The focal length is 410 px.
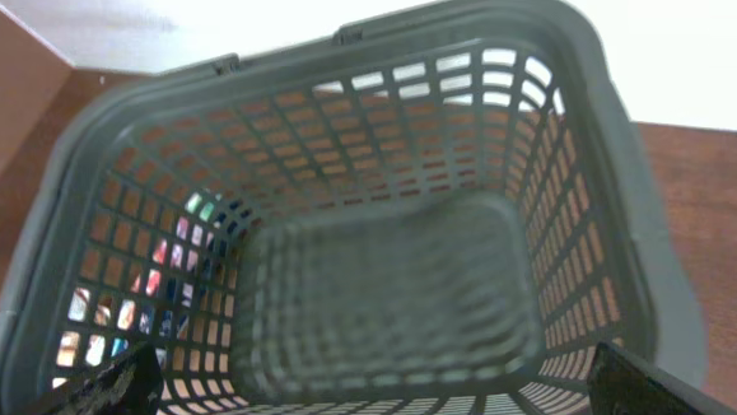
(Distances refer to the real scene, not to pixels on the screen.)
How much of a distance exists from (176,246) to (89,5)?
1.683 feet

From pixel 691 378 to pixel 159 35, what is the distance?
810 mm

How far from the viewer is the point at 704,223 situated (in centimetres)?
45.2

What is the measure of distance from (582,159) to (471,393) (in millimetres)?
274

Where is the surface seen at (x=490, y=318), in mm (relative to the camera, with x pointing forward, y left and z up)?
(443, -133, -121)

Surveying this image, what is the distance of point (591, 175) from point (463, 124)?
170 mm

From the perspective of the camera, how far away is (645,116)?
513mm

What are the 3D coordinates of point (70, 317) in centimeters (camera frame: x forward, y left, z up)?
(34.5, 24.6, -9.1)

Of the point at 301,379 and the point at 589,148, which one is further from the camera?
the point at 301,379

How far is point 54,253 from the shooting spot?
12.80 inches

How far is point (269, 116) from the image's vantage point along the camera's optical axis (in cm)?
39.0

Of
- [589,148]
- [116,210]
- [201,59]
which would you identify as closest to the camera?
[589,148]

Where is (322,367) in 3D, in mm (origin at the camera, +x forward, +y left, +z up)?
(470, 52, -182)

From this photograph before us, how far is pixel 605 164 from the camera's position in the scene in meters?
0.233

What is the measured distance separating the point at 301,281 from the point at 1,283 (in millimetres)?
573

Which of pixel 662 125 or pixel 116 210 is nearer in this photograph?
pixel 116 210

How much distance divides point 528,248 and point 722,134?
0.291 meters

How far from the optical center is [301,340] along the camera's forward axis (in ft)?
1.609

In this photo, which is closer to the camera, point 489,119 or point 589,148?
point 589,148

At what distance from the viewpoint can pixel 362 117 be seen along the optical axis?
1.286ft

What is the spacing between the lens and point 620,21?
1.347 feet

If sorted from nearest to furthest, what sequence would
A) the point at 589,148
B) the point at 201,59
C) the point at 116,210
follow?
the point at 589,148
the point at 116,210
the point at 201,59

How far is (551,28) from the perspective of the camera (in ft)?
0.918
